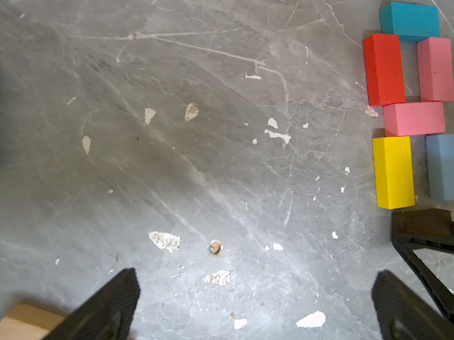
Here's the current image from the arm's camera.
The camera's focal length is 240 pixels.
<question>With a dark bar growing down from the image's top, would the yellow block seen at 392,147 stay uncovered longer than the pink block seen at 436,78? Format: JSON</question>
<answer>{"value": "yes"}</answer>
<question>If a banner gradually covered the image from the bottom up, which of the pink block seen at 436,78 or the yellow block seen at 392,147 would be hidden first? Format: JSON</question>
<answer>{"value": "the yellow block"}</answer>
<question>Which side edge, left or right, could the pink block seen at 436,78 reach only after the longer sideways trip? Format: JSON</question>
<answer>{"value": "left"}</answer>
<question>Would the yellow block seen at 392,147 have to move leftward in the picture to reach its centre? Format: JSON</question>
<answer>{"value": "yes"}</answer>
